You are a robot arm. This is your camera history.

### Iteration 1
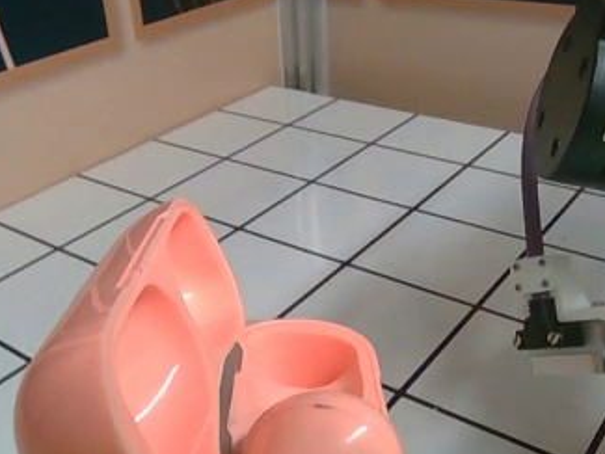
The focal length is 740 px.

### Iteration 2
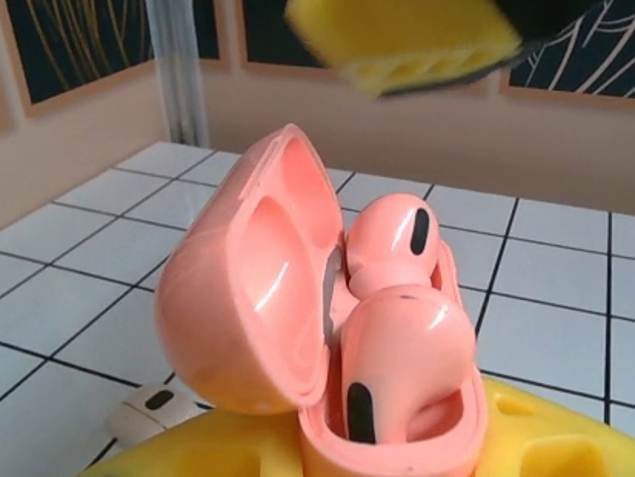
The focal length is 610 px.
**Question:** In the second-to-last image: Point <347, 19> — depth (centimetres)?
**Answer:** Roughly 87.3 centimetres.

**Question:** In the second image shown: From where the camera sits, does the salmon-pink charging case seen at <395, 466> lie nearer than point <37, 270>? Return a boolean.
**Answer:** true

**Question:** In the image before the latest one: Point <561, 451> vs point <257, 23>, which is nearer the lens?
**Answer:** Point <561, 451> is closer to the camera.

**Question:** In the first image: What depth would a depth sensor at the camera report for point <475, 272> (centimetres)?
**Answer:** Looks like 51.5 centimetres.

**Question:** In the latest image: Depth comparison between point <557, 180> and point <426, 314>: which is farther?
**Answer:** Farther: point <557, 180>

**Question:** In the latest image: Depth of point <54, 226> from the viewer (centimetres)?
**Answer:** It's roughly 66.4 centimetres from the lens.

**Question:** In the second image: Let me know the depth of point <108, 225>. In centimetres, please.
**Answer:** I'd estimate 66.3 centimetres.

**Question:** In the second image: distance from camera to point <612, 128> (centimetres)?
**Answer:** About 66.1 centimetres from the camera.

